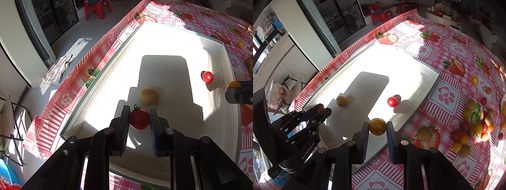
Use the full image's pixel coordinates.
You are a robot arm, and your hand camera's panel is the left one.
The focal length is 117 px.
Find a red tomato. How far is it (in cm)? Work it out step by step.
Pixel: (139, 119)
Endpoints: (133, 128), (144, 109)
Apparent size = sqrt((144 - 133)**2 + (128 - 109)**2) = 22 px
Real size ~ 2.2 cm
Distance from the camera = focal length * real size / apparent size = 117 * 2.2 / 22 = 11.7 cm
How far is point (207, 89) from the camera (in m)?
0.17
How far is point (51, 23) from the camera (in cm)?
115.0
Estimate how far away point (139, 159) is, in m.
0.11
